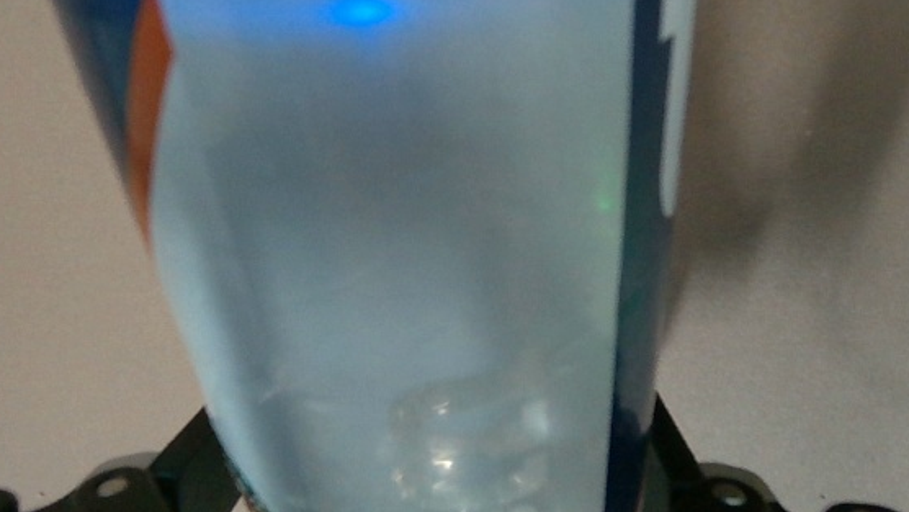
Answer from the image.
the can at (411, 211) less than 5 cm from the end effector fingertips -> no
